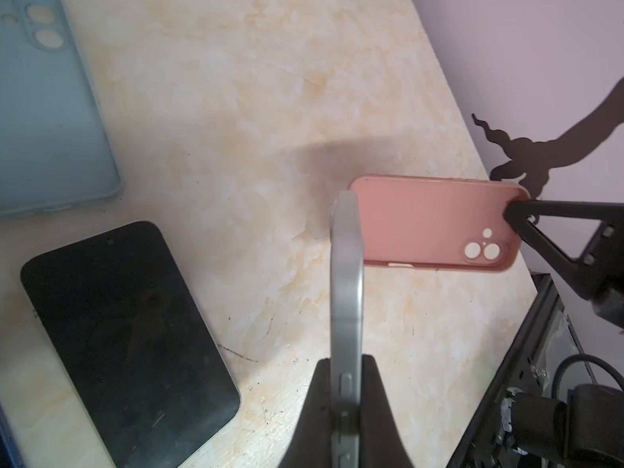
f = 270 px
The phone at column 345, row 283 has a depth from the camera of 6.0 cm.
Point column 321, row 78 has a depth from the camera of 32.3 cm.
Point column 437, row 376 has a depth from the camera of 31.1 cm.
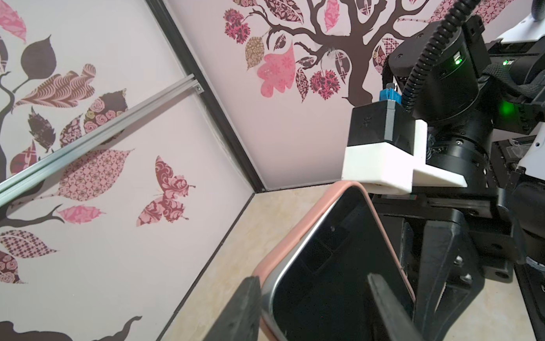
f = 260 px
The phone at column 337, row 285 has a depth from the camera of 12.0 cm.
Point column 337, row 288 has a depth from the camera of 12.0 cm.
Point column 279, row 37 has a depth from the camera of 68.2 cm.
